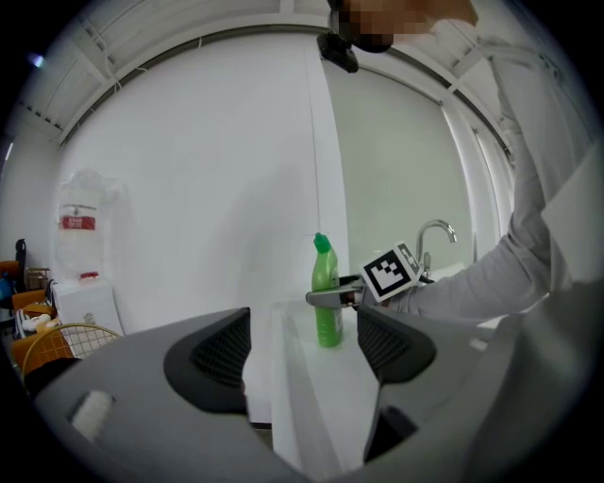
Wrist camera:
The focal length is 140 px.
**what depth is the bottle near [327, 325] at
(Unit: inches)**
9.6 in

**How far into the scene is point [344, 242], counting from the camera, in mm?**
444 mm

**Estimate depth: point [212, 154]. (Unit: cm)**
39.3 cm

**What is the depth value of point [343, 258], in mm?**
441 mm

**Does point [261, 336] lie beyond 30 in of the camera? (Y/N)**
N

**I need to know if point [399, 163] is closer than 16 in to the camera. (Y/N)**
N

